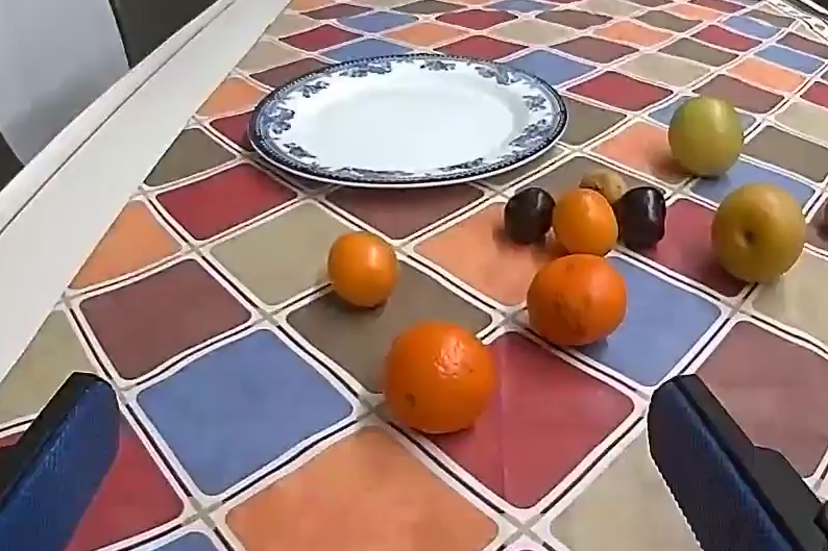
The span of the orange located at (440, 371) from edge to edge is 4 centimetres.
From where the picture was taken, the orange located at (440, 371) is about 21 centimetres away.
The distance between the lens and the blue-rimmed white plate located at (399, 117) is 46 centimetres.
